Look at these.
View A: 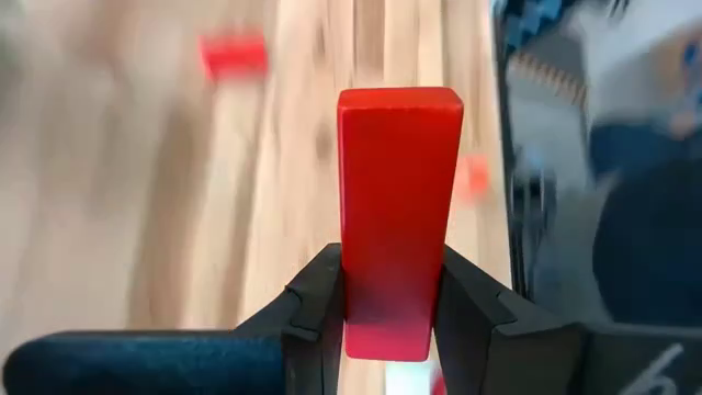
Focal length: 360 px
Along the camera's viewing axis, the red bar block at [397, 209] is 8.1 cm out.
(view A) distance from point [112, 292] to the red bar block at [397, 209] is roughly 28.4 cm
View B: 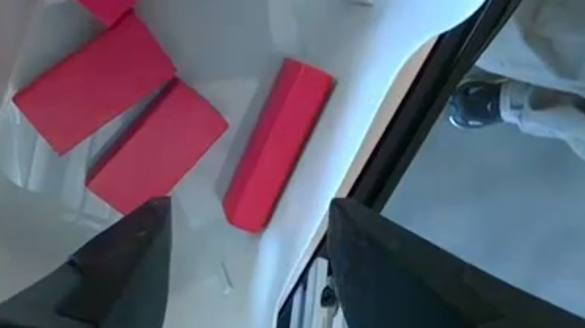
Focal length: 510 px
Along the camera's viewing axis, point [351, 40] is 22.2 cm out.
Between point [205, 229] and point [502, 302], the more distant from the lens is point [205, 229].
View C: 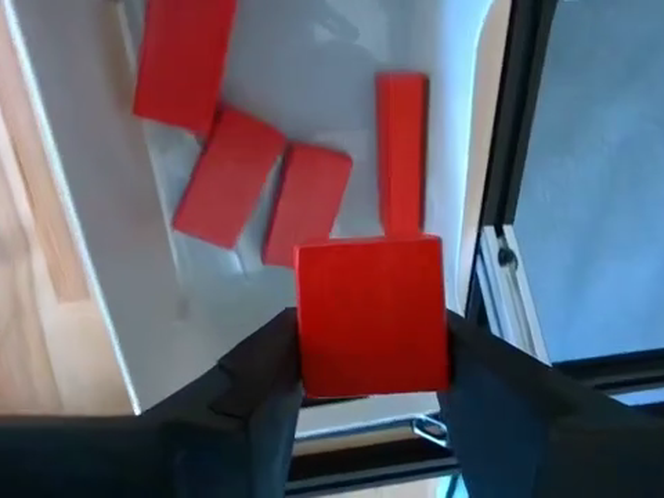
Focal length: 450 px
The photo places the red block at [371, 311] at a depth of 8.9 cm.
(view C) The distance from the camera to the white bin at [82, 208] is 13.5 cm.
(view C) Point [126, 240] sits 17.1 cm from the camera.
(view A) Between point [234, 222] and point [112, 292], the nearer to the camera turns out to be point [112, 292].
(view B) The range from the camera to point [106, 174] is 20.7 cm.
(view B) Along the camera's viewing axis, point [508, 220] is 135.9 cm out.
